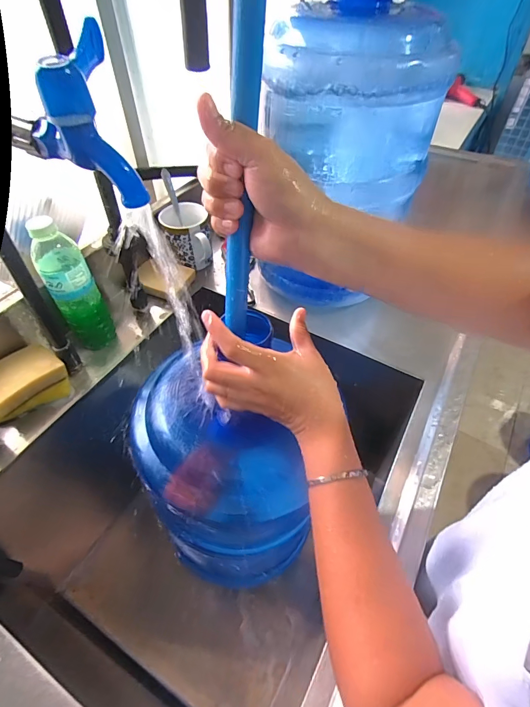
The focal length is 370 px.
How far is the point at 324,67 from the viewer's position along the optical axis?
0.40 m

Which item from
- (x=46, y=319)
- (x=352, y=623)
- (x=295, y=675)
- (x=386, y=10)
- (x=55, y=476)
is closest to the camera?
(x=352, y=623)

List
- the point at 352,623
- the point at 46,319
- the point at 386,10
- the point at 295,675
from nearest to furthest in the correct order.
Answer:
the point at 352,623
the point at 386,10
the point at 46,319
the point at 295,675

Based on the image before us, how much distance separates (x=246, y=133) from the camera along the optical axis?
0.25 m

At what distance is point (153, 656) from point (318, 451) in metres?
0.57

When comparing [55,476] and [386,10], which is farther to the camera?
[55,476]

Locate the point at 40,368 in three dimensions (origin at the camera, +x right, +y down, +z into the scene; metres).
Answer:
(-0.313, 0.021, 0.515)

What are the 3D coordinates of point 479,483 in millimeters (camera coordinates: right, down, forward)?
(766, 463, 1321)

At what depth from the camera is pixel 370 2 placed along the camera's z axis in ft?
1.34

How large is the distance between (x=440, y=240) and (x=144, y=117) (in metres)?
0.66

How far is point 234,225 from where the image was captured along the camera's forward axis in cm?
28.8

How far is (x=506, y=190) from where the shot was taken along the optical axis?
1.00 m

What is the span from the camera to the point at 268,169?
25.1 centimetres

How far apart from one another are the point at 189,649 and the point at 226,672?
0.07m

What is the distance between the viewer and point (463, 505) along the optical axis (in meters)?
1.25

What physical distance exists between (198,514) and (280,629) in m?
0.43

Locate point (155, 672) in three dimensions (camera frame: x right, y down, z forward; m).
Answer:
(-0.180, 0.523, 0.606)

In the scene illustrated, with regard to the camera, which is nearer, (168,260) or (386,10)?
(168,260)

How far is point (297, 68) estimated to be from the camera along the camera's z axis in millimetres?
403

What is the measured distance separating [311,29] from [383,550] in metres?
0.54

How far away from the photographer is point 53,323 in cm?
51.1

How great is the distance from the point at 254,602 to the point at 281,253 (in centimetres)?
66.2

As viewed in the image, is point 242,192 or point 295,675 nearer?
point 242,192
